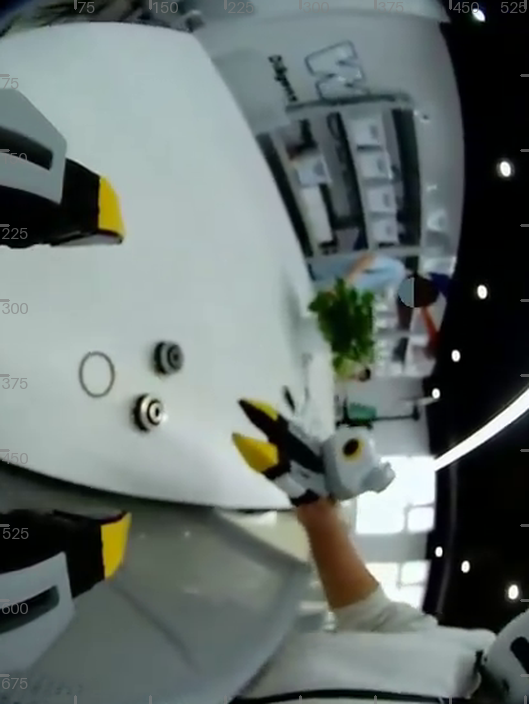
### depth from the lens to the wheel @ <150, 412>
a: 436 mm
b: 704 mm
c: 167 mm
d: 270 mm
d

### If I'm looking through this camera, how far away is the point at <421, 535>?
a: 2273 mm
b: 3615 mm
b

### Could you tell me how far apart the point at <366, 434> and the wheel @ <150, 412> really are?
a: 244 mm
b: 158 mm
a

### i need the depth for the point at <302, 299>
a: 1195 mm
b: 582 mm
a

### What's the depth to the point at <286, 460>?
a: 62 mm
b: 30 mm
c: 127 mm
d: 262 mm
d

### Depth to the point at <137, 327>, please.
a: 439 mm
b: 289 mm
b

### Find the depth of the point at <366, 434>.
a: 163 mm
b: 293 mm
b

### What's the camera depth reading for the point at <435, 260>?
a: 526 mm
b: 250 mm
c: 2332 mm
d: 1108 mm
c

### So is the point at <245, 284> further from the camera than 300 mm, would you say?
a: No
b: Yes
b

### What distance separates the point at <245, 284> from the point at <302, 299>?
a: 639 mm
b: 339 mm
a

